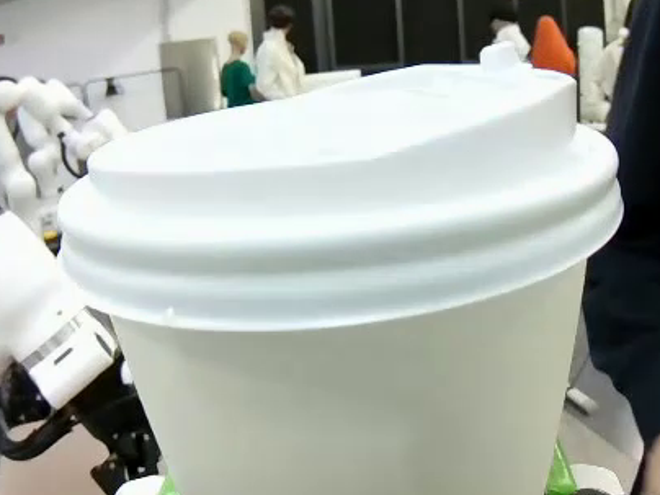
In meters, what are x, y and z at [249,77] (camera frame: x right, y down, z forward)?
(-0.644, -1.352, 4.593)

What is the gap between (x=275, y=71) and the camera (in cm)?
419.3

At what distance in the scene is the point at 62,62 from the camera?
5.707m

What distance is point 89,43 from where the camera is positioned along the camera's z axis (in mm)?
5733

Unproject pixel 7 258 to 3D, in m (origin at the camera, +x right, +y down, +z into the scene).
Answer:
(-0.278, 0.008, 0.463)

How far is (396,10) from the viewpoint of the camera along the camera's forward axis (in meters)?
6.153

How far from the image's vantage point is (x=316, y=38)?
6064 mm

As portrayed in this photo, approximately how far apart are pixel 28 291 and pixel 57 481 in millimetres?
401

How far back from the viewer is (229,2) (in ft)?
19.727

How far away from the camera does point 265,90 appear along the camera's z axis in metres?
4.209

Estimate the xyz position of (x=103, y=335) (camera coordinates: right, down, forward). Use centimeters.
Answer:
(-19.1, 7.3, 47.5)

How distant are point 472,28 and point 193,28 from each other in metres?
3.100

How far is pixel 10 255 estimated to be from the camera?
465mm

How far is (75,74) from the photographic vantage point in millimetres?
5769

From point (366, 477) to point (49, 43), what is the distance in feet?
21.870

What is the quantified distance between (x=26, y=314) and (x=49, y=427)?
4.02 inches
